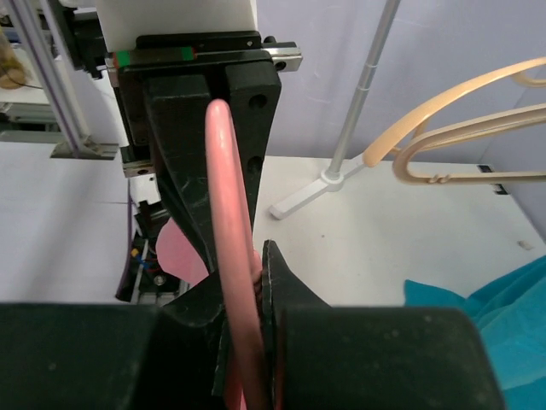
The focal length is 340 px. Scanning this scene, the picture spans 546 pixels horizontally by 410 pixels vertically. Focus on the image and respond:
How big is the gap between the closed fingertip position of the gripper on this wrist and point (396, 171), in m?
0.274

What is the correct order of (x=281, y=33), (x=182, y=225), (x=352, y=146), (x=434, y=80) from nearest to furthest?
(x=182, y=225) → (x=281, y=33) → (x=434, y=80) → (x=352, y=146)

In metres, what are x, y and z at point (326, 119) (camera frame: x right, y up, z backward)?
(0.129, 0.221, -0.811)

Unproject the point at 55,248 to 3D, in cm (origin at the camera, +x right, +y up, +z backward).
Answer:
(-41.0, -7.1, -62.2)

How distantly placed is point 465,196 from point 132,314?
0.910 meters

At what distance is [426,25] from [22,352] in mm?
802

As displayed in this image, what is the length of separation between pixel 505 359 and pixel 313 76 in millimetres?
765

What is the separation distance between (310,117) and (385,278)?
1.351 ft

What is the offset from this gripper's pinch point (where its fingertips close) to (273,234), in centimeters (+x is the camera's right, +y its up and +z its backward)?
(0.7, -3.3, -53.2)

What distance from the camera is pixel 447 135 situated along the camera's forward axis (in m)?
0.334

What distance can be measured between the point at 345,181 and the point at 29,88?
2.939 feet

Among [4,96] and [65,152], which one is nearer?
[65,152]

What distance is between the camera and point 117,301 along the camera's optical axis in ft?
1.845

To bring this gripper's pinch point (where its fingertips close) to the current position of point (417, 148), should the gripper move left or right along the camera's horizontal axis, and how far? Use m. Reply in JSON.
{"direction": "right", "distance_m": 0.155}

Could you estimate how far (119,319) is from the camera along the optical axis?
0.110 ft

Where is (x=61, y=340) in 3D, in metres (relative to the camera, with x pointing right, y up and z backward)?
(-0.020, -0.013, -0.032)

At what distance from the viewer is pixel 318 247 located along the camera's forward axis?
0.668 meters

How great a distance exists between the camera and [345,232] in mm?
700

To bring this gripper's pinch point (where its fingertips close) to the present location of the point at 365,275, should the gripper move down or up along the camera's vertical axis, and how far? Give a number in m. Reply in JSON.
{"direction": "down", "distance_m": 0.107}

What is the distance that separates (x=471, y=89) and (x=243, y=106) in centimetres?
32.0

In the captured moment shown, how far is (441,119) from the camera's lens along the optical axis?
2.700ft

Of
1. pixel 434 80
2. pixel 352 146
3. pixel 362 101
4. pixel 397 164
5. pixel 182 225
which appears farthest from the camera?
pixel 352 146

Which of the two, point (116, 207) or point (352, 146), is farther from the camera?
point (352, 146)

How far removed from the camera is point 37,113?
853mm

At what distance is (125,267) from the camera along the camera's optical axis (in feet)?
1.961

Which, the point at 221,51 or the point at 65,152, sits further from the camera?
the point at 65,152

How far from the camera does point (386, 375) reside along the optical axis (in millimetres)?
31
